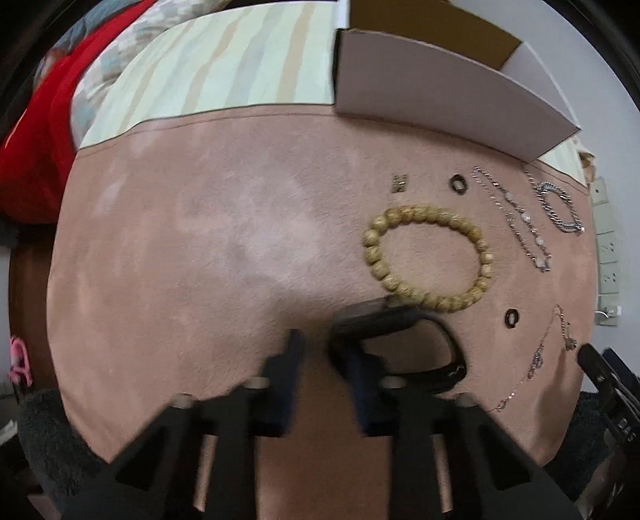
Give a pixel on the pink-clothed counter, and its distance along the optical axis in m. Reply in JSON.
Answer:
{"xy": [180, 240], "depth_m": 0.132}

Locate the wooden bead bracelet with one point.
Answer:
(426, 256)

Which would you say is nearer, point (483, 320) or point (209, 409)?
point (209, 409)

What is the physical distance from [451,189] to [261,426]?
0.163 m

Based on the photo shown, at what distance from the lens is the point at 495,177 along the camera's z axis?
13.9 centimetres

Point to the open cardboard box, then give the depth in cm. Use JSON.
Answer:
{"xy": [440, 96], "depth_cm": 10.9}

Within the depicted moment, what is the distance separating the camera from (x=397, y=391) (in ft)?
0.238

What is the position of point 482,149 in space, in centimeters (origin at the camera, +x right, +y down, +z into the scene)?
(12.3, -9.3, 14.1)

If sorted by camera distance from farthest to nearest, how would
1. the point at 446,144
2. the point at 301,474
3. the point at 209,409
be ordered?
the point at 446,144, the point at 301,474, the point at 209,409

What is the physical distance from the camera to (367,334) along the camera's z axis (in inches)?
4.16

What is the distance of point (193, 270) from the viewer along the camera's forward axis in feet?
0.427

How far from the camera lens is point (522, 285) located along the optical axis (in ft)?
0.433

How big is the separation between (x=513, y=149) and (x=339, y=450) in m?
0.252

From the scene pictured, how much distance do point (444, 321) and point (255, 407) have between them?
0.112 m

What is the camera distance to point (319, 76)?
0.145m

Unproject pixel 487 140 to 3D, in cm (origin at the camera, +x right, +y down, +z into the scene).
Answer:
(12.7, -10.0, 13.6)

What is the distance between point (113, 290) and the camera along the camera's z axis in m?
0.127

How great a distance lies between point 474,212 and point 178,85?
26.2 centimetres

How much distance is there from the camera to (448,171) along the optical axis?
13.8 cm

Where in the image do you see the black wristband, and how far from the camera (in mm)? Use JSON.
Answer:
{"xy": [404, 318], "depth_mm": 104}

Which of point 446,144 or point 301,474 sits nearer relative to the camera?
point 301,474
